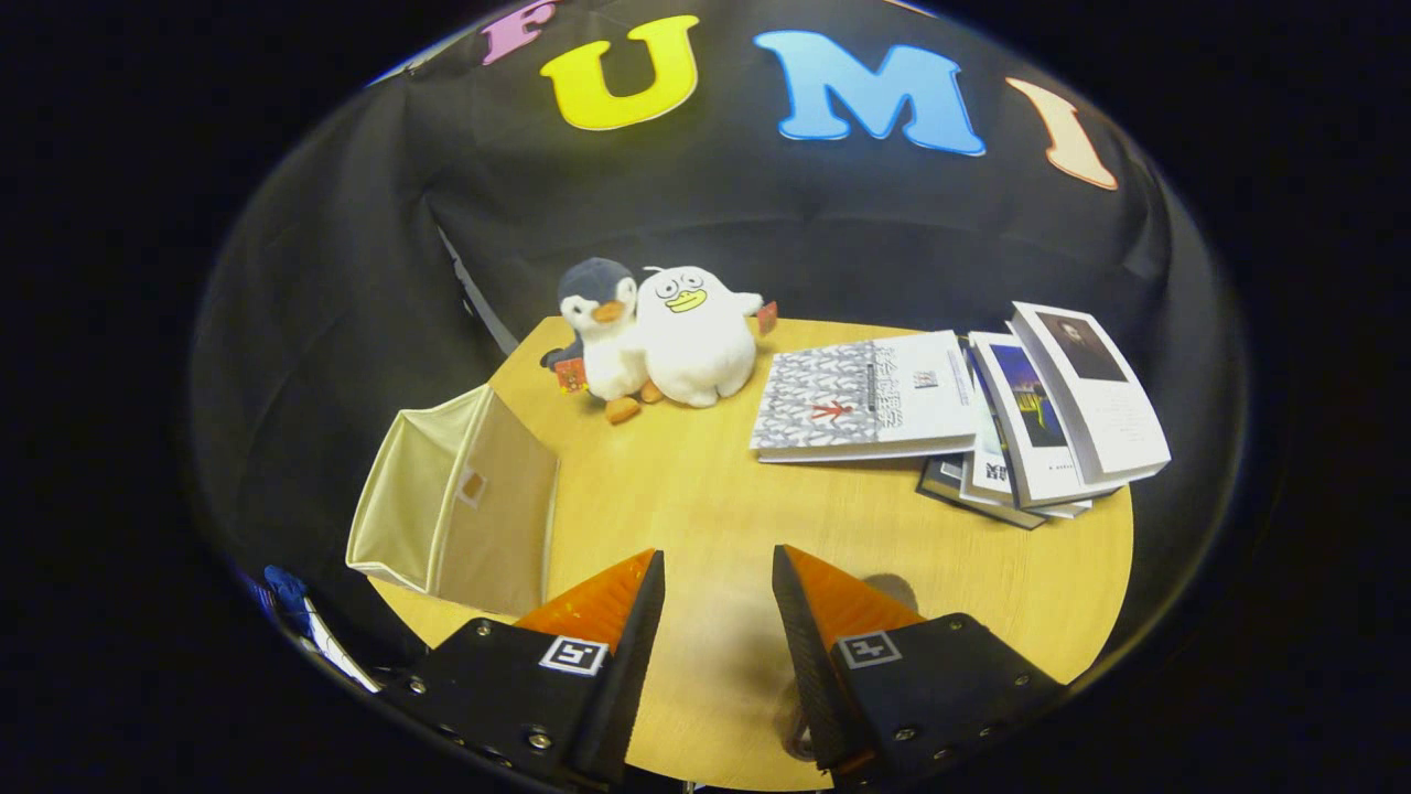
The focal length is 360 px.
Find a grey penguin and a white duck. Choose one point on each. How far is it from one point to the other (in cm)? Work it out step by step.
Grey penguin: pixel (602, 331), depth ≈ 42.8 cm
White duck: pixel (695, 336), depth ≈ 41.9 cm
Gap in the image plane ≈ 11.8 cm
Depth gap = 42.8 - 41.9 = 0.9 cm
Straight-line distance = sqrt(gap in the image plane^2 + depth gap^2) = sqrt(11.8^2 + 0.9^2) = 11.8 cm
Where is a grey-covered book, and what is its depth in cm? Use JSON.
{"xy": [865, 397], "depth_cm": 36.5}
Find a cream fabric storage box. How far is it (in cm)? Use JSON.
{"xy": [458, 502], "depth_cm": 26.2}
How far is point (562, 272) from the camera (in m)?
0.748
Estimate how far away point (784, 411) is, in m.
0.407
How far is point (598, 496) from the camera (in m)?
0.433
